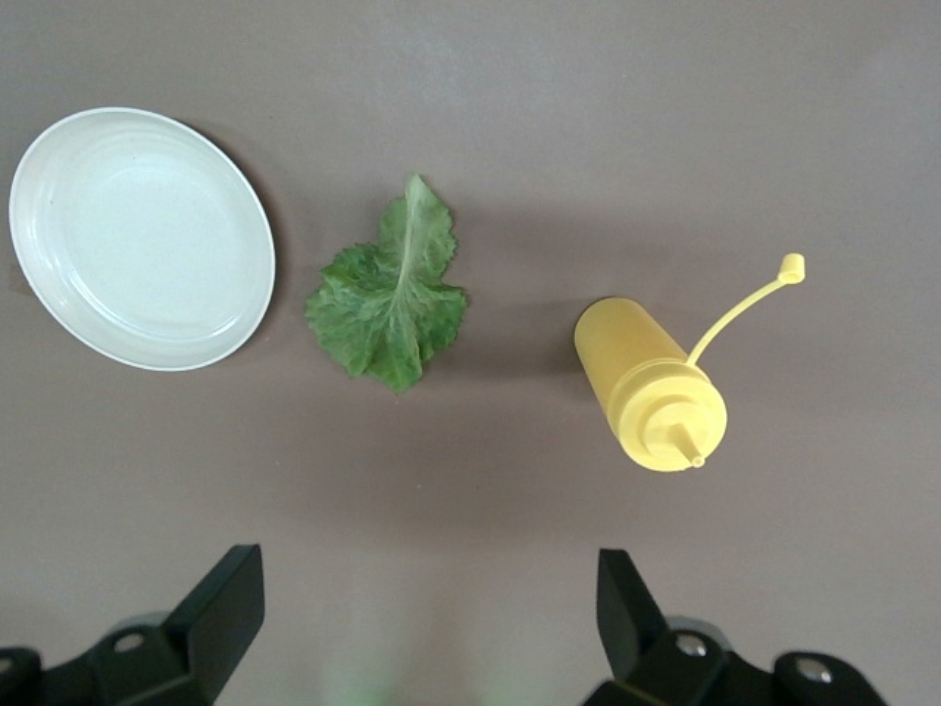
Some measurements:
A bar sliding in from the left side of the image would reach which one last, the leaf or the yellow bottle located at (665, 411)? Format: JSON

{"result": "the yellow bottle"}

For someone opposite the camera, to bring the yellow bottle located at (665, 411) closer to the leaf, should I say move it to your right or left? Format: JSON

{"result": "right"}

